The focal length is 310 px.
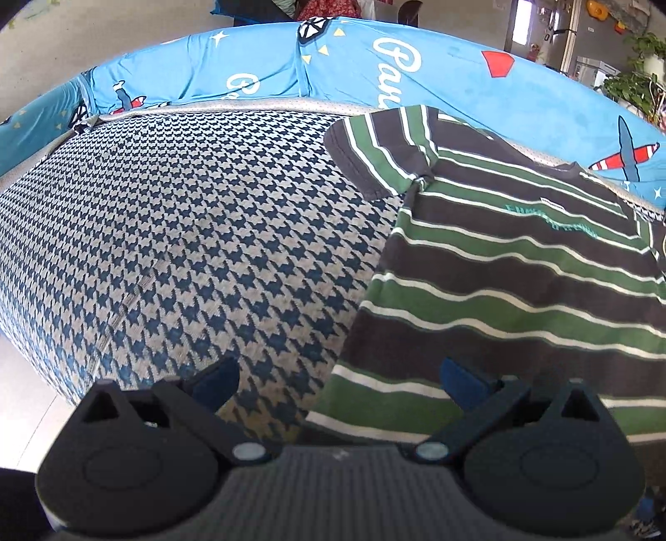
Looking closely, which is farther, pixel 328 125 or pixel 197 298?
pixel 328 125

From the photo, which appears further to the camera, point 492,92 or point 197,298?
point 492,92

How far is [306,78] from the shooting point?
0.452m

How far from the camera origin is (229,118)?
0.455m

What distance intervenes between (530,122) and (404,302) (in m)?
0.438

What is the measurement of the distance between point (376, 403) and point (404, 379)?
2.4cm

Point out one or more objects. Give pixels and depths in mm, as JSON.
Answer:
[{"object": "bed", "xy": [187, 233], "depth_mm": 270}, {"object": "striped shirt", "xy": [512, 266], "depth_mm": 243}]

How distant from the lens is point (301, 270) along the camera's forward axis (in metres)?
0.244

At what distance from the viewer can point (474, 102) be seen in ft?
1.346

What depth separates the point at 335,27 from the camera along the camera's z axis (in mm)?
398

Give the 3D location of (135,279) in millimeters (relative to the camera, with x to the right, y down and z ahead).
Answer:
(-180, -7, 230)

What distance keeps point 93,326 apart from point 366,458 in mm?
254

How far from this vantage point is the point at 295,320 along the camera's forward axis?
21.0cm

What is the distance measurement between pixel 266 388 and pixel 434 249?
175 millimetres

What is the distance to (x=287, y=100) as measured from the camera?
0.467 meters

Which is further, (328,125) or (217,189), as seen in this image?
(328,125)

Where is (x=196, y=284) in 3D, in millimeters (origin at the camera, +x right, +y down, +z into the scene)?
(-115, -2, 229)

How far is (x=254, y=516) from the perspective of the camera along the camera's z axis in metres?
0.040
